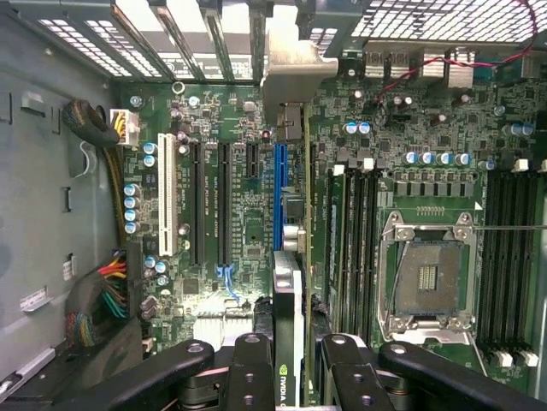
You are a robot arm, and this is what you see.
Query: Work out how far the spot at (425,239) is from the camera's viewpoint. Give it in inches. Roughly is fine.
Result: 10 inches or so.
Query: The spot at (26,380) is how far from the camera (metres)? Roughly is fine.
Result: It's 0.15 metres away.
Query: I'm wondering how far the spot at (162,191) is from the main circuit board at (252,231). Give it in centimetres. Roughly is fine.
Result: Estimated: 7 centimetres.
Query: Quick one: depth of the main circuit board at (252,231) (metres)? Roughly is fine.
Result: The depth is 0.25 metres.
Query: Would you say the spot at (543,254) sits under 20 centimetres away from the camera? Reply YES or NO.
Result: NO.
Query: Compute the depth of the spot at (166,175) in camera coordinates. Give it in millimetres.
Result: Maybe 236 millimetres.
